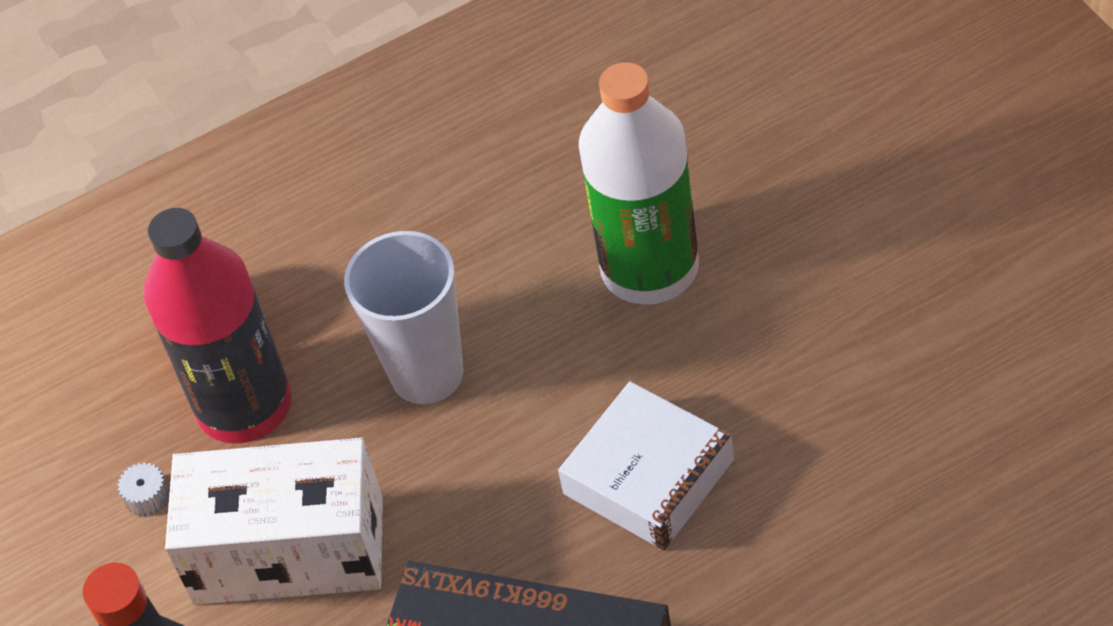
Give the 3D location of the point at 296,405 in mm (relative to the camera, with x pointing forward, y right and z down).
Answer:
(1569, -173, 62)

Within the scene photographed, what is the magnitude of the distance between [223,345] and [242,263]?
0.052 meters

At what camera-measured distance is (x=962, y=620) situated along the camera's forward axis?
1419mm

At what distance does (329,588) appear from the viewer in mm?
1475

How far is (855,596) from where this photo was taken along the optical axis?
4.714 feet

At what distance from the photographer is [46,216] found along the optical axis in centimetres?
169.2

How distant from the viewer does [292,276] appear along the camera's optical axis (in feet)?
5.357

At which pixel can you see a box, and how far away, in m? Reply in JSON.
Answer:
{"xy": [276, 522], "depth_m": 1.432}

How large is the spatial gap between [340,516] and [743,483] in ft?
0.847

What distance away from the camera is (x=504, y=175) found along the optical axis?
5.459 feet

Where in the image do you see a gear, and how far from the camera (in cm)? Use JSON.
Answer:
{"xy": [143, 489], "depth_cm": 152.1}

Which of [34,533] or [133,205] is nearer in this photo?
[34,533]

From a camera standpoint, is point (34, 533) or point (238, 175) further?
point (238, 175)

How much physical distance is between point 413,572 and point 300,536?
0.073 metres

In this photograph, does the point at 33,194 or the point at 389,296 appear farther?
the point at 33,194

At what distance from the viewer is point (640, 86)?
1447mm

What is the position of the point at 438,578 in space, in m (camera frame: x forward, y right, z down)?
(1.411, -0.071, 0.159)

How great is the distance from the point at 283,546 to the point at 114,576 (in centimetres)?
20.8

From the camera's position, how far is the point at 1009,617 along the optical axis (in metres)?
1.416
